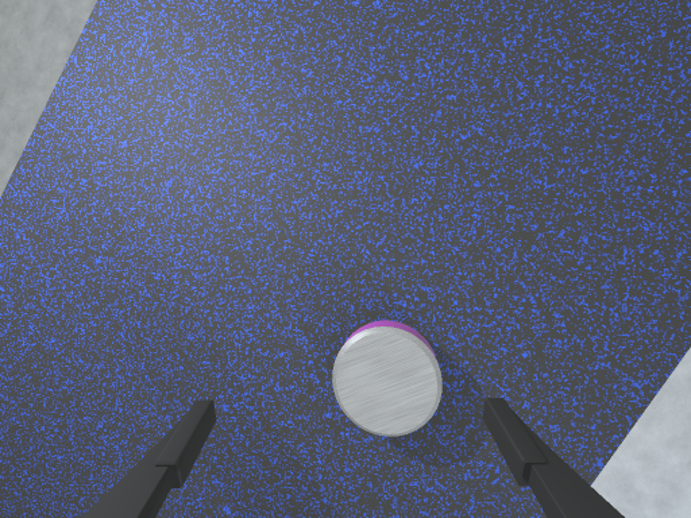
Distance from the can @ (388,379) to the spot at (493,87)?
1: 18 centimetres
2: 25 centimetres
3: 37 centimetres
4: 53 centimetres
2
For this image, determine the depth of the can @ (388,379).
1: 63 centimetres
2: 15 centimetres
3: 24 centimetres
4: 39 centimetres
3
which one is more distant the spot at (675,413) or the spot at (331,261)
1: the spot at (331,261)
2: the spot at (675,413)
2
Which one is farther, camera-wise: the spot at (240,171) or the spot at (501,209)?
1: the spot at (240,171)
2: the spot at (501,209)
1
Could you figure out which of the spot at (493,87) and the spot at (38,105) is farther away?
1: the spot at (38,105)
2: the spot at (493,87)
1
